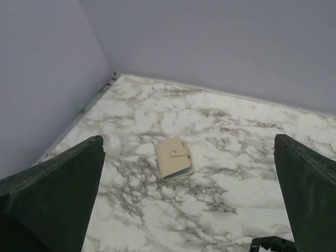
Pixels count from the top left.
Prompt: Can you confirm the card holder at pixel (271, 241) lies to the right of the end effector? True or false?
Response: true

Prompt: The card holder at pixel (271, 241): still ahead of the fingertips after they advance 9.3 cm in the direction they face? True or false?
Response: false

